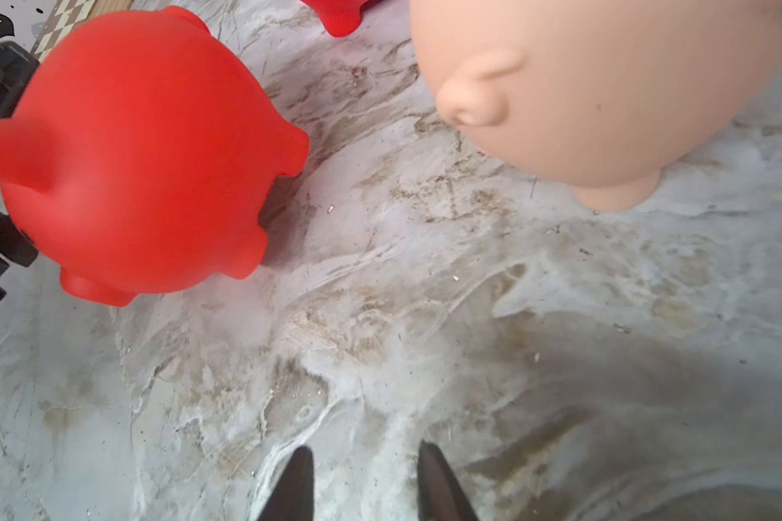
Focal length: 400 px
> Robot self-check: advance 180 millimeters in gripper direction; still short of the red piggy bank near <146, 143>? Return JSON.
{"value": false}
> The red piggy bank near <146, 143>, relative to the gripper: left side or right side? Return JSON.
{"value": "left"}
